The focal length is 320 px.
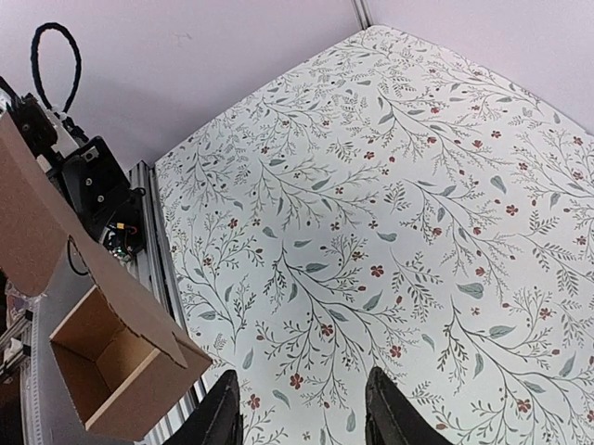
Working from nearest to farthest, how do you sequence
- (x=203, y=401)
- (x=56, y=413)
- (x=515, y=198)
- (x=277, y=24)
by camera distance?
(x=203, y=401) → (x=515, y=198) → (x=56, y=413) → (x=277, y=24)

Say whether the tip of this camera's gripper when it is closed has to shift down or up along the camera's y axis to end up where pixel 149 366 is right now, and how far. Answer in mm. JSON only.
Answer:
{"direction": "down", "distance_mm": 45}

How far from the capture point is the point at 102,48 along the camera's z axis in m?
0.54

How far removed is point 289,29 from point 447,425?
33.82 inches

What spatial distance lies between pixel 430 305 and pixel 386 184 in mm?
191

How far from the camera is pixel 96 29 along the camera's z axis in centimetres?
50.6

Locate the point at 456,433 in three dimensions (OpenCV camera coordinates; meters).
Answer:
(0.164, 0.222, 0.250)

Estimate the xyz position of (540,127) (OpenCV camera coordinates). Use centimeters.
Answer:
(39.1, -15.1, 39.3)

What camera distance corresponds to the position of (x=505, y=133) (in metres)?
0.41

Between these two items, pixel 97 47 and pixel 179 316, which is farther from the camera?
pixel 97 47

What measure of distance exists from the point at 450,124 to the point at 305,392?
1.481 ft

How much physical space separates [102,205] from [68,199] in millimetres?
38

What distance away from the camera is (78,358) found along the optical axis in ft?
0.76

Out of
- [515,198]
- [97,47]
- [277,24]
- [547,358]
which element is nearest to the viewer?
[547,358]

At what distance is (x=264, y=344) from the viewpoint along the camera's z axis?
0.39 meters

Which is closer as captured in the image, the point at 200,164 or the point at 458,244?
the point at 458,244

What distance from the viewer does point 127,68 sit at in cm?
60.1

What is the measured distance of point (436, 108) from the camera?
1.614 ft

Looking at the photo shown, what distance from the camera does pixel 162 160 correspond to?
0.73m

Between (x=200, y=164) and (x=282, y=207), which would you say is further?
(x=200, y=164)

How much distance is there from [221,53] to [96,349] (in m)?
0.69

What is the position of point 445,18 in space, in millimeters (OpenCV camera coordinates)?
(301, -417, 511)

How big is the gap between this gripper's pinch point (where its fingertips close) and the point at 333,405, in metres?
0.28

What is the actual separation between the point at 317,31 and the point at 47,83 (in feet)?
2.28

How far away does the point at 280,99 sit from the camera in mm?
676

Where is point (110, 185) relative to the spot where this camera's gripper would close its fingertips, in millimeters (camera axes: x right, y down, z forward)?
(-181, -86, 173)

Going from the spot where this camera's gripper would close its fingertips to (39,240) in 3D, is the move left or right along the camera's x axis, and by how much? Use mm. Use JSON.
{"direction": "left", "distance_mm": 122}
